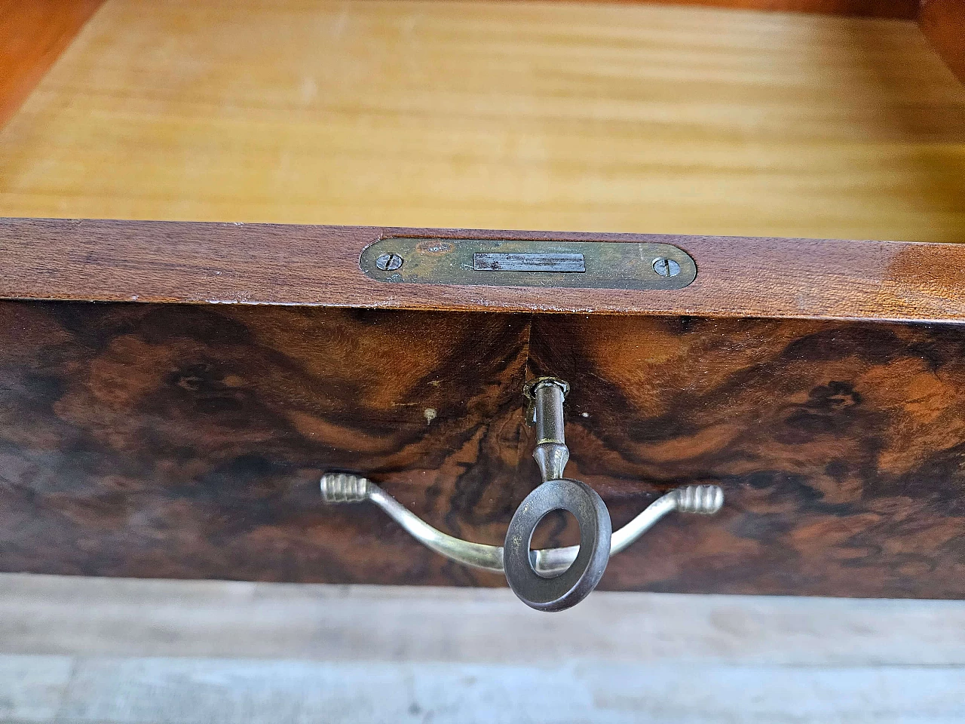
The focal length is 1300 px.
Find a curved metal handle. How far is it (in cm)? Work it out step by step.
Position in the image: (495, 554)
Edges: (321, 496), (712, 513)
Size in pixels = sqrt((712 - 321)^2 + (513 - 496)^2) = 391 px
Real size: about 9.5 cm
Depth = focal length * real size / size in pixels = 1300 * 9.5 / 391 = 31.6 cm
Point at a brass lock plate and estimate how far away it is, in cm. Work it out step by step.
Position in the image: (527, 262)
Edges: (359, 259), (695, 268)
Size in pixels = sqrt((695 - 359)^2 + (268 - 259)^2) = 336 px
Real size: about 7.5 cm
Depth = focal length * real size / size in pixels = 1300 * 7.5 / 336 = 29.0 cm
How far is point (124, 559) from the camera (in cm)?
35.6
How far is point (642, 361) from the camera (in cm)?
28.9
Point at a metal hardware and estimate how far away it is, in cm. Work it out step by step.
Position in the image: (549, 496)
Edges: (323, 499), (717, 510)
Size in pixels = sqrt((717 - 323)^2 + (510 - 499)^2) = 394 px
Real size: about 8.7 cm
Depth = focal length * real size / size in pixels = 1300 * 8.7 / 394 = 28.7 cm
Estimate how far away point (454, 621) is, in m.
0.365
